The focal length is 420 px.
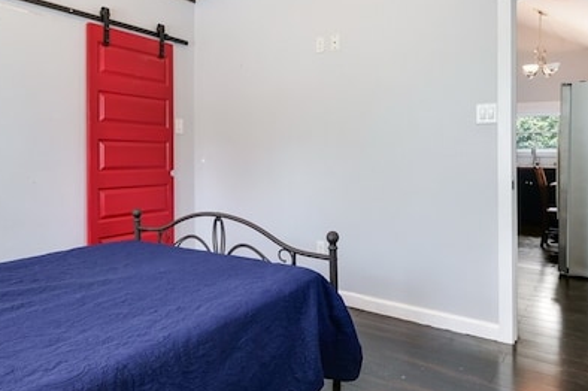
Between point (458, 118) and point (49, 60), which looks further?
point (49, 60)

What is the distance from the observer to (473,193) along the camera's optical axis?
2.42 metres

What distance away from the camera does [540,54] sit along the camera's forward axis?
5.14 m

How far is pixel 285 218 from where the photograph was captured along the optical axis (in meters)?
3.32

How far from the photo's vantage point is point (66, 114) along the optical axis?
304 centimetres

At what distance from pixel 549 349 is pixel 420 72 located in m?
1.78

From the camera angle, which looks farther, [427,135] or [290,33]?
[290,33]

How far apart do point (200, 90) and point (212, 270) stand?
94.9 inches

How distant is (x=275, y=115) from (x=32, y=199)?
172cm

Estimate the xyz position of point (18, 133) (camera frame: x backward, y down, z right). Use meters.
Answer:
(-2.82, -0.40, -1.72)

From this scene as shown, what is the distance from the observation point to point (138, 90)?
339 centimetres

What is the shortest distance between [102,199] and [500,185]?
272 centimetres

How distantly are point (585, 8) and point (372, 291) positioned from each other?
13.0ft

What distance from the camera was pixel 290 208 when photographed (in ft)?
10.8

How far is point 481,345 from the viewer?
2361 millimetres

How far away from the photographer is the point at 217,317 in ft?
4.38

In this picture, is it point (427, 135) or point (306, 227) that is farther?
point (306, 227)

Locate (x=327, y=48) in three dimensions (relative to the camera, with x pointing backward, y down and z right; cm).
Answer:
(-296, -107, 25)

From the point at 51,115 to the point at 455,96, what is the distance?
2.65 meters

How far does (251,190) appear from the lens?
352 centimetres

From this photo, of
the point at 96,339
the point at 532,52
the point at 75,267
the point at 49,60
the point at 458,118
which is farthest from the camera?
the point at 532,52

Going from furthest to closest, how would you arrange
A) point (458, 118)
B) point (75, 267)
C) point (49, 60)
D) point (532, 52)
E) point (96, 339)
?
point (532, 52), point (49, 60), point (458, 118), point (75, 267), point (96, 339)

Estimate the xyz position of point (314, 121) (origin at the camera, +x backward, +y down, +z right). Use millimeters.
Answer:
(-3088, -553, 161)
